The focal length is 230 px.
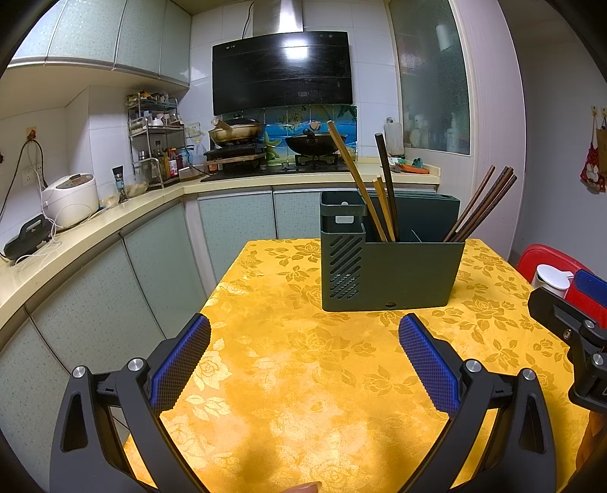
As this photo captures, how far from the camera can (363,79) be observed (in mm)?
1154

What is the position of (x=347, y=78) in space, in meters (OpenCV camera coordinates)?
(0.260, -1.007, 1.065)

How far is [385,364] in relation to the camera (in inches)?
9.54

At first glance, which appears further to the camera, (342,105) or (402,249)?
(342,105)

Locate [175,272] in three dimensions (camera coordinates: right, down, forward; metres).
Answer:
(-0.568, 0.089, 0.929)

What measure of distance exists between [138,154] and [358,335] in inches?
55.72

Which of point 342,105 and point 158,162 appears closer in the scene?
point 158,162

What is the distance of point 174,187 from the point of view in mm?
984

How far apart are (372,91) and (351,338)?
1.501m

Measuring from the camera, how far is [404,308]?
32.8cm

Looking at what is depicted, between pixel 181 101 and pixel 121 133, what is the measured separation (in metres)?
0.573

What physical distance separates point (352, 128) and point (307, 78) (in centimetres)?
43.1

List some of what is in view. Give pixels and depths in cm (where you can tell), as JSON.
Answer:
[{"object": "dark green holder", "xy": [391, 273], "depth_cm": 30.1}, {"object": "counter", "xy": [95, 227]}, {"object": "table", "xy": [303, 379], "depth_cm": 23.5}, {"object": "rice cooker", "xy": [70, 198]}]

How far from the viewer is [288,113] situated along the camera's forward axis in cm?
128.8

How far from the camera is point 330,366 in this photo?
250 millimetres

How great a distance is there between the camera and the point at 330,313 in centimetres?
33.8

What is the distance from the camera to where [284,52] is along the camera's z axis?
0.995 meters

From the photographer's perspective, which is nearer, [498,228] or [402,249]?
[402,249]
